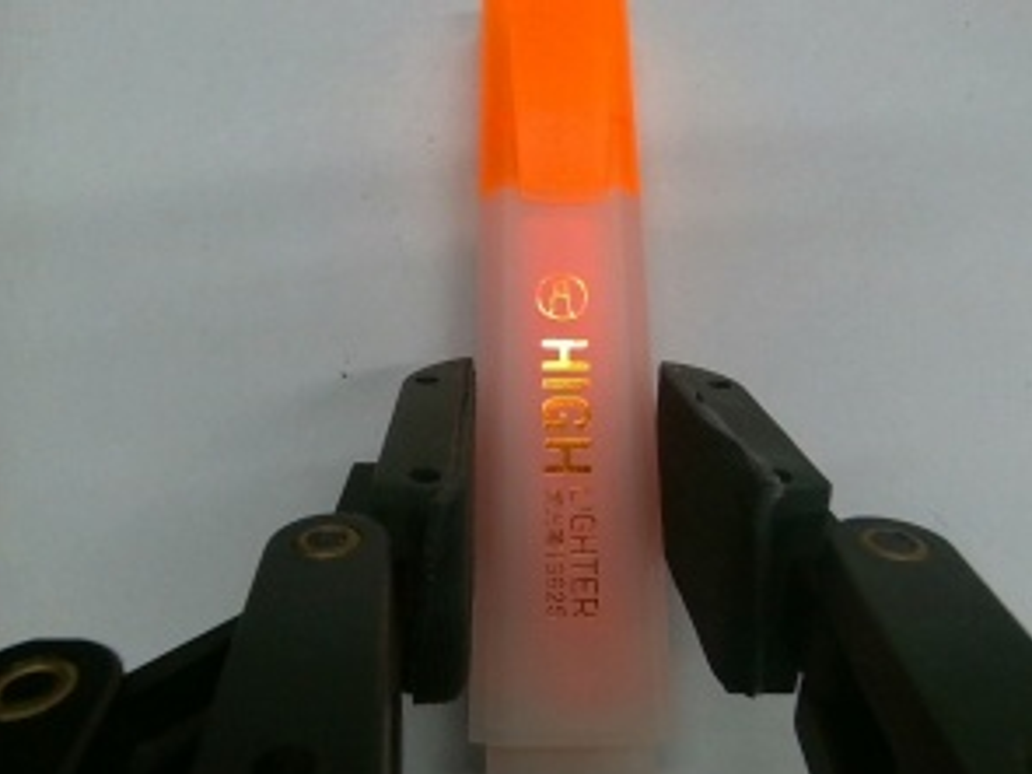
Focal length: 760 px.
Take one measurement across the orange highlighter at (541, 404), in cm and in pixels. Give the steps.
True size ≈ 2.2 cm
Edges: (481, 404), (652, 404)
Size in pixels = 652 - 481 = 171 px
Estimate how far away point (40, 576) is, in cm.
10.7
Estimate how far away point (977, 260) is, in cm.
12.5
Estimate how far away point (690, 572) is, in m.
0.09
